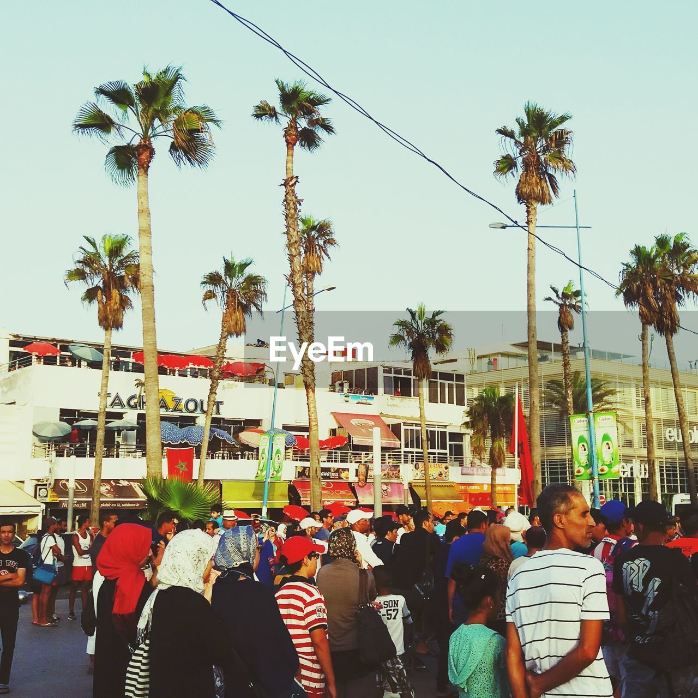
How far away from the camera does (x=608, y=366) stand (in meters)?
61.7

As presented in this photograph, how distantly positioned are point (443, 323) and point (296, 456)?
1084 centimetres

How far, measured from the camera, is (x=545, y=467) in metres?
61.2

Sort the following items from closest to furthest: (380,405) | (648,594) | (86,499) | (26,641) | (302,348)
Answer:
(648,594), (26,641), (302,348), (86,499), (380,405)

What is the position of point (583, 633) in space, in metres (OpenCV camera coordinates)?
(0.98, 1.19, 3.77)

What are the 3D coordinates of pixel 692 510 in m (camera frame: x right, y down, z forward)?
(3.38, 1.59, 8.83)

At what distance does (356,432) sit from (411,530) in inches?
1498

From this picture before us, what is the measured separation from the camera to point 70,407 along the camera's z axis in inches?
1629

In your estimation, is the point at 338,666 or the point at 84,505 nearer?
the point at 338,666

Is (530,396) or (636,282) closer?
(530,396)

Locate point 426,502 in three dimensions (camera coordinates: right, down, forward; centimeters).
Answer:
(406, 802, 4691)

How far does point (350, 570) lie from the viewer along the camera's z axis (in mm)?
6258

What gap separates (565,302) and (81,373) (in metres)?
26.4

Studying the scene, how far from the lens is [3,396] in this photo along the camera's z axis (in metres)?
41.9

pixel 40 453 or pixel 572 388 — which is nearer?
pixel 40 453

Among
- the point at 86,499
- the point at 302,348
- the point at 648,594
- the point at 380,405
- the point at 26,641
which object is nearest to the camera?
the point at 648,594

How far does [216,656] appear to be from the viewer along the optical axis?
176 inches

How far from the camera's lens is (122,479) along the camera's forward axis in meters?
40.9

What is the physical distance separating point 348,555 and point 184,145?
55.4 feet

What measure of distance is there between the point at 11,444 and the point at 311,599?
36.7m

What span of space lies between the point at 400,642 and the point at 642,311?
111ft

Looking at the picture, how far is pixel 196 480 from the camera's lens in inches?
1603

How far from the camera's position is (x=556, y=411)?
61.2 m
